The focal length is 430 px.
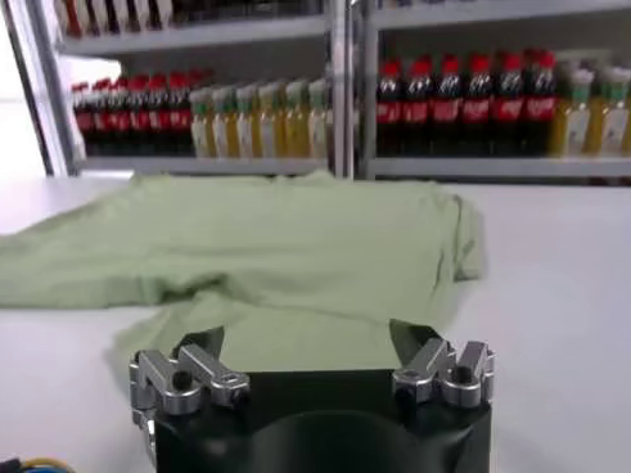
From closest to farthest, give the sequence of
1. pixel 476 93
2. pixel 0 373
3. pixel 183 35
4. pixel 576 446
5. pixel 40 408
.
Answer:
pixel 576 446, pixel 40 408, pixel 0 373, pixel 476 93, pixel 183 35

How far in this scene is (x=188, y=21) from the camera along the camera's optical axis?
0.837 metres

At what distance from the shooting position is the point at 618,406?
22.9cm

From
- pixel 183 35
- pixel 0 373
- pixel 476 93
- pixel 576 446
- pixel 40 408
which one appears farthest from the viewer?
pixel 183 35

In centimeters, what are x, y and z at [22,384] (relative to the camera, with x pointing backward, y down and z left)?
(-25.2, 9.2, 18.1)

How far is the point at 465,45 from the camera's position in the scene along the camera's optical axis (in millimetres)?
846

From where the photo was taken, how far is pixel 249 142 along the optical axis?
0.814 meters

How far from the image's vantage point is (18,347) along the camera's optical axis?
286mm

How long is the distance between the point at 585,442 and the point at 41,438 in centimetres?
27.8

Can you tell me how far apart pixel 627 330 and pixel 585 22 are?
2.540 feet

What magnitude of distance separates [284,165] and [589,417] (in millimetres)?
644

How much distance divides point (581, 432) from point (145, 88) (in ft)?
3.024

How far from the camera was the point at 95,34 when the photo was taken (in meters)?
0.880

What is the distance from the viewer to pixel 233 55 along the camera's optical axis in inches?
37.60

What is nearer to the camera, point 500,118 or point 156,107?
point 500,118

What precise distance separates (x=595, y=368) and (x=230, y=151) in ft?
2.331

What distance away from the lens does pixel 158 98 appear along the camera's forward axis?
85.6 centimetres

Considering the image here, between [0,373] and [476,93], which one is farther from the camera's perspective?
[476,93]

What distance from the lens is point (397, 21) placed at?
70.0 centimetres

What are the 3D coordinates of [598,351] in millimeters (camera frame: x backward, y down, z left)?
(-265, 70, -172)

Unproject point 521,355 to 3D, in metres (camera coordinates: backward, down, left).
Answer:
(-0.265, 0.073, -0.126)

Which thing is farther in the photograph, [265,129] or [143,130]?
[143,130]

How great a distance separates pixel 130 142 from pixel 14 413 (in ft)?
2.521
